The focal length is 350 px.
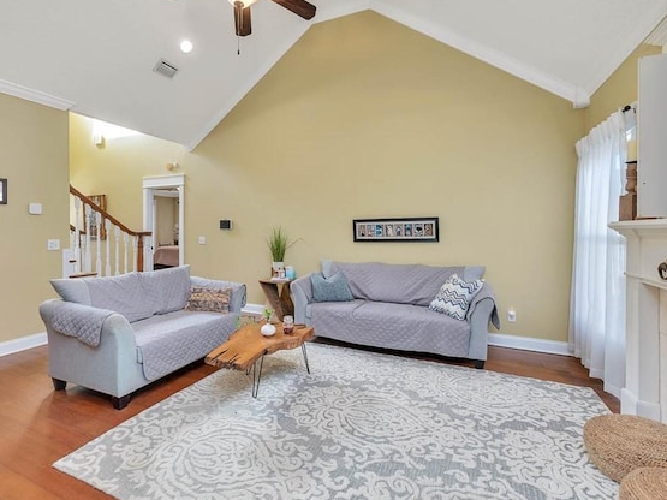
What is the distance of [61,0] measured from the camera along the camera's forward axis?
3012mm

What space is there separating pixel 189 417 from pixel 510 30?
172 inches

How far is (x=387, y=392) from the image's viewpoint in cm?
280

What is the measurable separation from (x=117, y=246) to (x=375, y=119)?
418 cm

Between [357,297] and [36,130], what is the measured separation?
4.17 metres

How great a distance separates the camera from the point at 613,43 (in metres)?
2.87

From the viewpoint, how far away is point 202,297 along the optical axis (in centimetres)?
365

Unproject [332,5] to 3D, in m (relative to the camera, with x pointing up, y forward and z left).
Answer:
(3.22, 4.58, 0.02)

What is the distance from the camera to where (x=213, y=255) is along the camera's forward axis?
568 cm

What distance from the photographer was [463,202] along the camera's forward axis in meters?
4.17

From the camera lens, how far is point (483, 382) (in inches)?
119

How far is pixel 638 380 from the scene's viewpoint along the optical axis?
7.06ft

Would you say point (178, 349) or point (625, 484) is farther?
point (178, 349)

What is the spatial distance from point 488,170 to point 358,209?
1.60 m

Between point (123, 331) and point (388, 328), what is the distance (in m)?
2.39

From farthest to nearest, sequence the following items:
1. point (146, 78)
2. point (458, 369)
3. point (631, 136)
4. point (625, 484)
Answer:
1. point (146, 78)
2. point (458, 369)
3. point (631, 136)
4. point (625, 484)

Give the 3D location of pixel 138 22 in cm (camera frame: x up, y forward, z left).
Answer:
(242, 359, 207)

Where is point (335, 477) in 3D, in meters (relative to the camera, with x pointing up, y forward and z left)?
(-1.19, 1.83, -0.01)

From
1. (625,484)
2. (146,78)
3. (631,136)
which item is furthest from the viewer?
(146,78)

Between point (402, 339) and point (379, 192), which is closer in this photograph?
point (402, 339)

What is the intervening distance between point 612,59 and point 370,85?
2.45 metres

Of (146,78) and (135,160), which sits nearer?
(146,78)

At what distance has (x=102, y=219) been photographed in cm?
540
